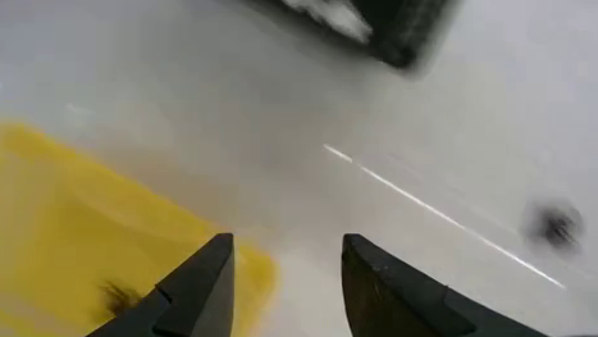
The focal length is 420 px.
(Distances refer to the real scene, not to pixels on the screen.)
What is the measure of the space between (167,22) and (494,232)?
0.766ft

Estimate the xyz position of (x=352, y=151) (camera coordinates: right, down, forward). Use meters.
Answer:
(0.031, -0.010, 0.254)

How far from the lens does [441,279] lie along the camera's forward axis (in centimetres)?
25.8

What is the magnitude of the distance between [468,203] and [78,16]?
25.9 centimetres

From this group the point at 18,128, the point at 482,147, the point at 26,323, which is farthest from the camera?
the point at 482,147

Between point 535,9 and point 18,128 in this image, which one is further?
point 535,9

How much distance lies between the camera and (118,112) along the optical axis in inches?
9.54

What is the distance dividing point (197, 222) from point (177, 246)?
0.063 feet

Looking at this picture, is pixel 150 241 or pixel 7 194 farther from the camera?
pixel 150 241

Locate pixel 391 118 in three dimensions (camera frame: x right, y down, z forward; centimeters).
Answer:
(5.4, -2.9, 25.7)

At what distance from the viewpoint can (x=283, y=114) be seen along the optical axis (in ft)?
0.823

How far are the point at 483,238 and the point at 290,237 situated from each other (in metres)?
0.117

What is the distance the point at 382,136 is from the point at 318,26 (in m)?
0.074

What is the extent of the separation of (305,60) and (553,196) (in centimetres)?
17.0

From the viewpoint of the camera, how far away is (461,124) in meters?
0.260

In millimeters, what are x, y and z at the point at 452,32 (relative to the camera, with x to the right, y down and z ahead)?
(90, -80, 260)

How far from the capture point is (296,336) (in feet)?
0.822

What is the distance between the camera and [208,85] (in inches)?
9.73

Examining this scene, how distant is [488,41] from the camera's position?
262 mm

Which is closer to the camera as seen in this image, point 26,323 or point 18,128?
point 18,128

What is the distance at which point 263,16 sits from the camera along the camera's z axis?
250mm

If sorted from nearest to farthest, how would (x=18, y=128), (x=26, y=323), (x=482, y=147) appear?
1. (x=18, y=128)
2. (x=26, y=323)
3. (x=482, y=147)

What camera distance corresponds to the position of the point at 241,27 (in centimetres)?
24.9
